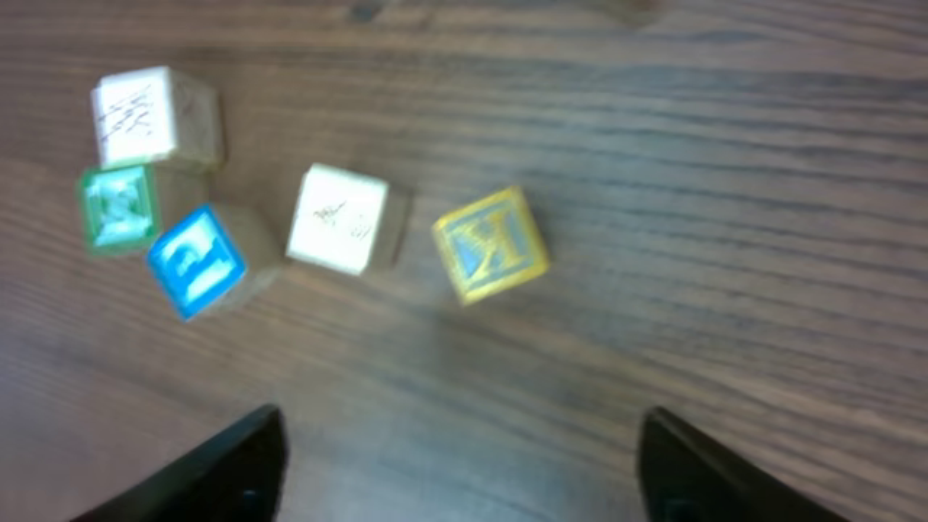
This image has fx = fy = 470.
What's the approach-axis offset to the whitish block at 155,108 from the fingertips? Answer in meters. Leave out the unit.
0.104
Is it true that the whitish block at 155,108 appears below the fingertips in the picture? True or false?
False
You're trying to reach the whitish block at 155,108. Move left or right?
left
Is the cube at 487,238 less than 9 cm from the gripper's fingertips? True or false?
True
